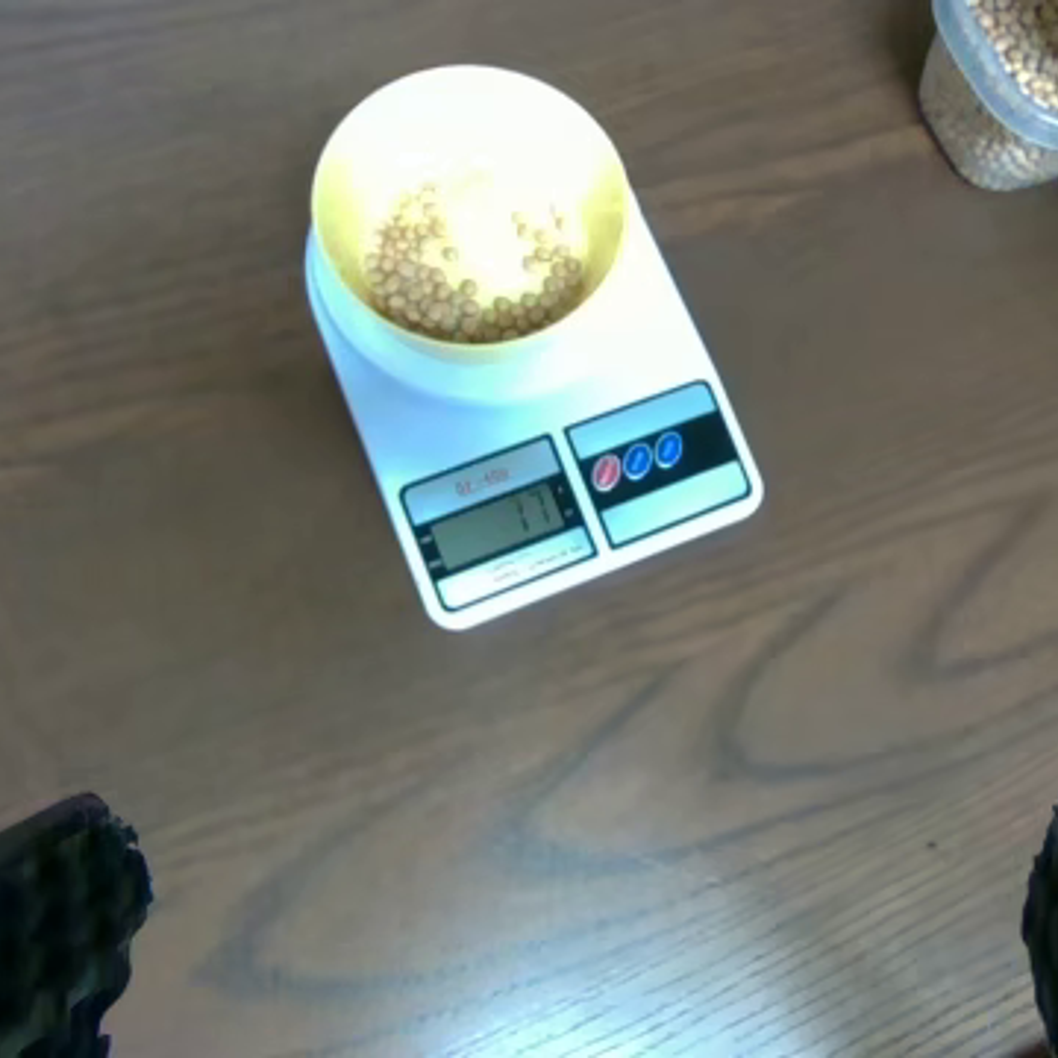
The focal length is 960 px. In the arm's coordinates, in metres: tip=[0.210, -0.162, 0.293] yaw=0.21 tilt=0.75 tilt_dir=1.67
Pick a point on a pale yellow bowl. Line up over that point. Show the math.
Pale yellow bowl: at (459, 119)
Going straight down, the gripper lands at: (509, 828)
Offset right in the picture ≈ -0.032 m
Offset up in the picture ≈ 0.271 m
Picture right, in the arm's axes = (cos(yaw), sin(yaw)) = (cos(0.21), sin(0.21)) = (0.978, 0.208)
Picture up, in the arm's axes = (-sin(yaw), cos(yaw)) = (-0.208, 0.978)
Move = offset right · picture right + offset up · picture up = -0.032 · (0.978, 0.208) + 0.271 · (-0.208, 0.978) = (-0.088, 0.258) m
Target = tip + move = (0.210, -0.162) + (-0.088, 0.258) = (0.122, 0.096) m
Length of the move = √((-0.088)² + 0.258²) = 0.273 m
Already lined up (within 0.02 m)? 0.273 ≥ 0.02, so no
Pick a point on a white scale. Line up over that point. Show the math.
White scale: at (565, 480)
Going straight down, the gripper lands at: (509, 828)
Offset right in the picture ≈ 0.017 m
Offset up in the picture ≈ 0.139 m
Picture right, in the arm's axes = (cos(yaw), sin(yaw)) = (cos(0.21), sin(0.21)) = (0.978, 0.208)
Picture up, in the arm's axes = (-sin(yaw), cos(yaw)) = (-0.208, 0.978)
Move = offset right · picture right + offset up · picture up = 0.017 · (0.978, 0.208) + 0.139 · (-0.208, 0.978) = (-0.012, 0.139) m
Target = tip + move = (0.210, -0.162) + (-0.012, 0.139) = (0.198, -0.023) m
Length of the move = √((-0.012)² + 0.139²) = 0.140 m
Already lined up (within 0.02 m)? 0.140 ≥ 0.02, so no
